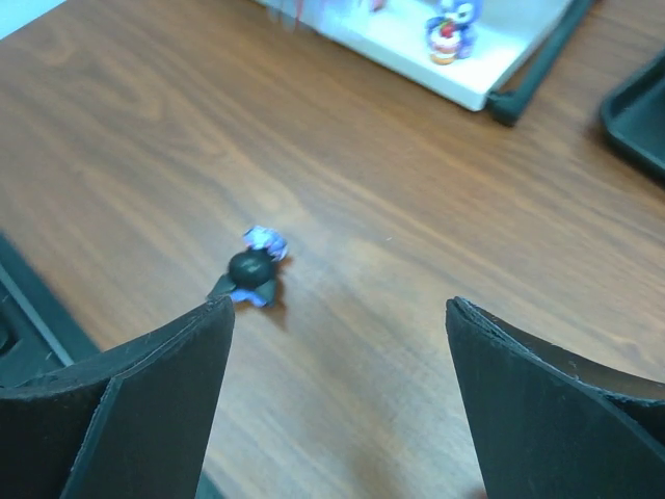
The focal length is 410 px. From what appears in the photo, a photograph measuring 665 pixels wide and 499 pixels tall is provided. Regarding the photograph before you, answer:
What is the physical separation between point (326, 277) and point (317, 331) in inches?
1.70

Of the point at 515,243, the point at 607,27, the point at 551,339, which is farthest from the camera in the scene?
the point at 607,27

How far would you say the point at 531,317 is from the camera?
0.971 feet

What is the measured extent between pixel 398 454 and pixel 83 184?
0.354m

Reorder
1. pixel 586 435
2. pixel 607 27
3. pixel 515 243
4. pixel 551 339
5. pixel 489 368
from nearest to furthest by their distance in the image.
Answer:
1. pixel 586 435
2. pixel 489 368
3. pixel 551 339
4. pixel 515 243
5. pixel 607 27

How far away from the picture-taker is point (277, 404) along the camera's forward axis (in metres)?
0.281

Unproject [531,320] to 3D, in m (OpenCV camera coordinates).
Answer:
(0.138, 0.047, 0.295)

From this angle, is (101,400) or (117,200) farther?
(117,200)

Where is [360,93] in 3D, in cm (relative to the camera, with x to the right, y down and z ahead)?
(1.9, -16.0, 40.0)

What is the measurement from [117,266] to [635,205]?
1.401 ft

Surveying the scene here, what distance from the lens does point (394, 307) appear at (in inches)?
12.04

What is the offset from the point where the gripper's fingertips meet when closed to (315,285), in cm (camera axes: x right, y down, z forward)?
(-1.8, 0.5, 16.8)

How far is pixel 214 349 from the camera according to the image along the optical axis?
0.128 metres

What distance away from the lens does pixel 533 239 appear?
322 mm

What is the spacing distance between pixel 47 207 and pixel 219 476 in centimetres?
28.3

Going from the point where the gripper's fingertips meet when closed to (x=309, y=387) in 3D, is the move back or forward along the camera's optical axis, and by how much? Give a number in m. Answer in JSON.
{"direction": "forward", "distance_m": 0.136}

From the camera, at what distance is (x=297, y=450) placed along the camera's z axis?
0.879 feet

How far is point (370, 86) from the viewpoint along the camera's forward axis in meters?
0.402

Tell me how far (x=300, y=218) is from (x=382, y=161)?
0.090 m

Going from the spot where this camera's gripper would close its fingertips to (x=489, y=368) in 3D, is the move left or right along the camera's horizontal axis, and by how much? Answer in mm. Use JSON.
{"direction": "right", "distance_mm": 40}

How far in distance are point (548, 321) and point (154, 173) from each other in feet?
1.160

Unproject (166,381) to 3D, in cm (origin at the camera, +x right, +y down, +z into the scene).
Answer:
(-4.0, 2.9, 9.4)

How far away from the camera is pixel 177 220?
35.0 centimetres

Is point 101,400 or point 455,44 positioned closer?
point 101,400

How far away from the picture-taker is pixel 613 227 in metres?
0.322

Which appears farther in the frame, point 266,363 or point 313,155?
point 313,155

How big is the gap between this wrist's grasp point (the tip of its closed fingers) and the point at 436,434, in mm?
167
